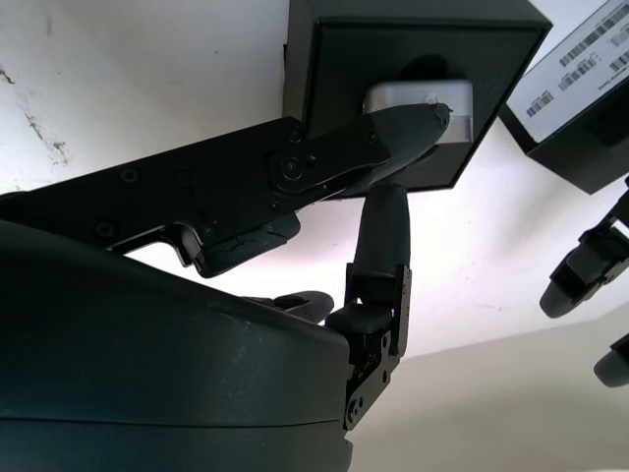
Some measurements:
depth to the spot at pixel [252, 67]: 6.6 in.
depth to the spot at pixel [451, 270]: 16.6 in.
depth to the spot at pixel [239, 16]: 5.9 in.
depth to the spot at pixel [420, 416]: 31.8 in.
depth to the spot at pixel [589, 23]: 7.3 in.
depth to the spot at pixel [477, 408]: 32.9 in.
